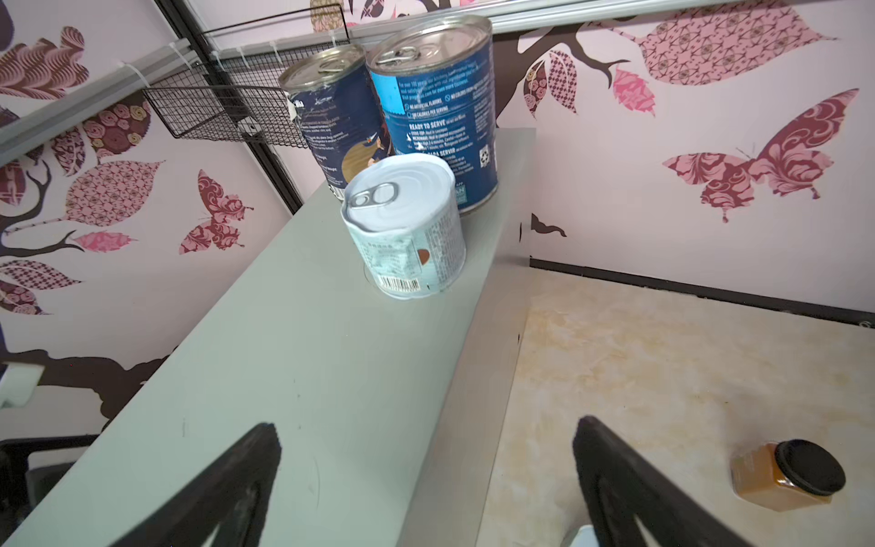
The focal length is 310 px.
Prompt: Determine whether the short white-lidded tin at (x=399, y=211) is positioned to the right of the gripper in the frame.
A) No
B) Yes
Response: A

Prompt: L/R offset to the amber jar at (x=788, y=475) from the tips?
A) left by 14.2 inches
B) right by 14.2 inches
Response: B

Prompt: In the gripper's frame, what is the left/right and up/down move toward the tall blue-labelled can at (x=433, y=73)?
A) right by 0.3 inches / down by 3.8 inches
B) right by 0.3 inches / up by 3.8 inches
Response: B

Prompt: find the forward offset of the tall blue-labelled can at (x=433, y=73) from the fingertips along the gripper's pointing direction
A) 5.7 inches
B) 8.0 inches
C) 11.3 inches
Response: A

Prompt: in gripper-cam coordinates, is the amber jar at (x=788, y=475) an up move or a down move?
A) up
B) down
Response: B

Prompt: Could you estimate how far the amber jar at (x=788, y=475) is from the camera?
A) 12.0 inches
B) 23.1 inches
Response: A

